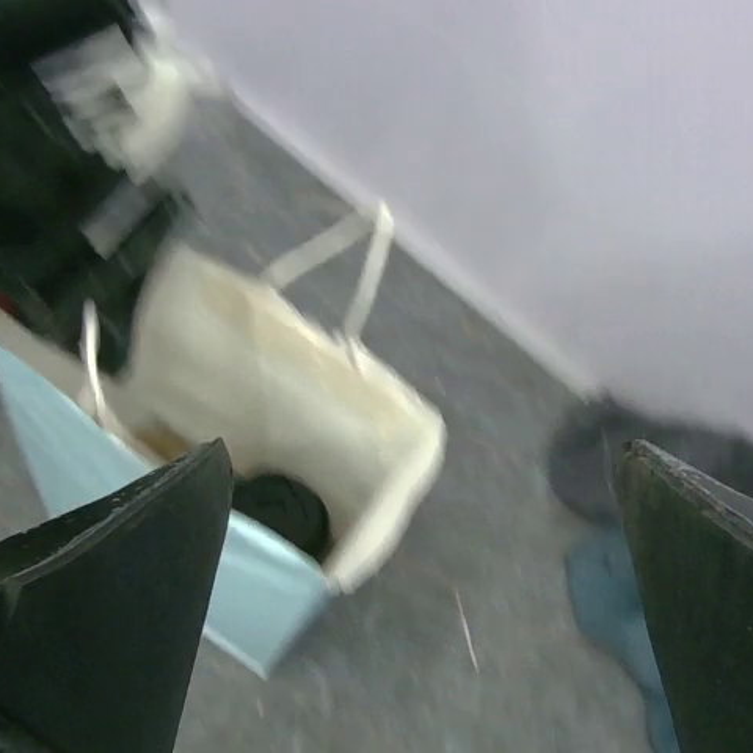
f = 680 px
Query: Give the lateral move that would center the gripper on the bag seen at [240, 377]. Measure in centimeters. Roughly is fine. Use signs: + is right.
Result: -13
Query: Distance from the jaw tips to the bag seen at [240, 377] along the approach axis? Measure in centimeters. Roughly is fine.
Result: 22
